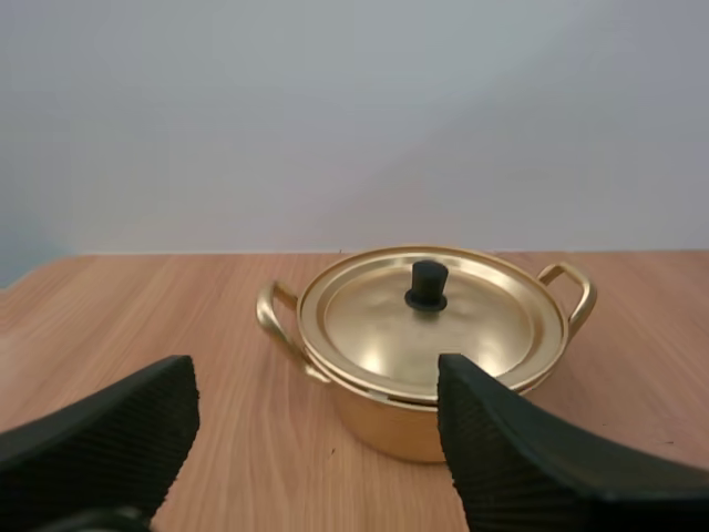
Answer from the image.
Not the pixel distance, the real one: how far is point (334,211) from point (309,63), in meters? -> 0.153 m
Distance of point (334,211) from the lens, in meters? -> 0.485 m
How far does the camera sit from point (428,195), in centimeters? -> 47.8 cm
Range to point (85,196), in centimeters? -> 47.0 cm
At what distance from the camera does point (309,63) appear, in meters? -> 0.409 m
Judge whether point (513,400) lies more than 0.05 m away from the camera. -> yes
